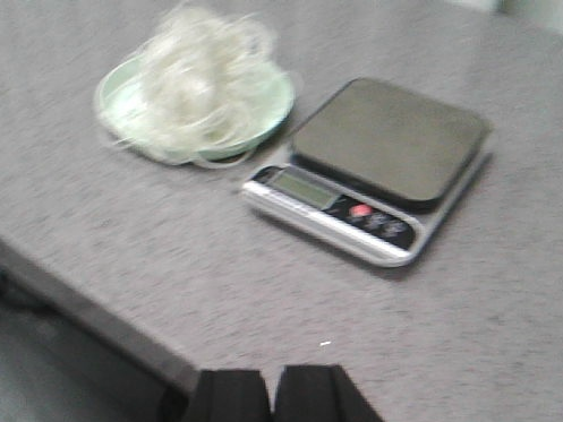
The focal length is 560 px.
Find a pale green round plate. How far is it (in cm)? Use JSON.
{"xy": [118, 101], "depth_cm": 54.4}
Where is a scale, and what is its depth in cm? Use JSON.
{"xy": [369, 175], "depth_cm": 43.6}
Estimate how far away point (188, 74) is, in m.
0.469
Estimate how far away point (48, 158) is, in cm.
49.2
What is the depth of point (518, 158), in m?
0.520
